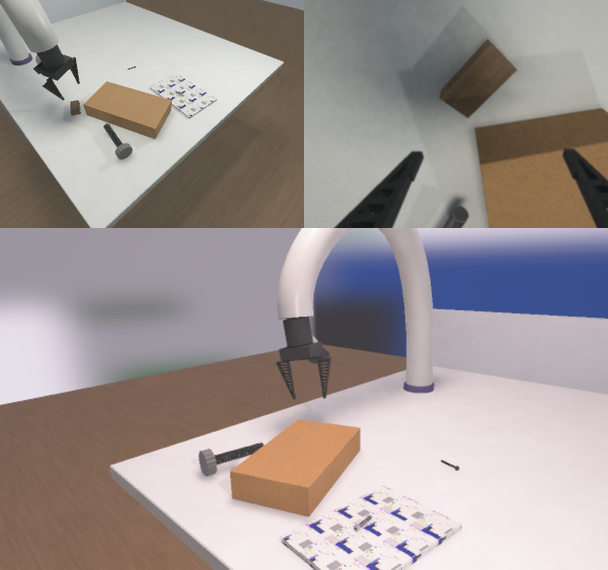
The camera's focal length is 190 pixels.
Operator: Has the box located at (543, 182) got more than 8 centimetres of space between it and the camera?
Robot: Yes
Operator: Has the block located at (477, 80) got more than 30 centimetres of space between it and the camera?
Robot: No
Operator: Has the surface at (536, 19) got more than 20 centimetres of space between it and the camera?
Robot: No
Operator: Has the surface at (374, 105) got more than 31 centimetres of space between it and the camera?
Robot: No
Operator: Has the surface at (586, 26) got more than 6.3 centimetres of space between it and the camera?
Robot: Yes
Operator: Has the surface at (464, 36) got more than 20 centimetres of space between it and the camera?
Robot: No
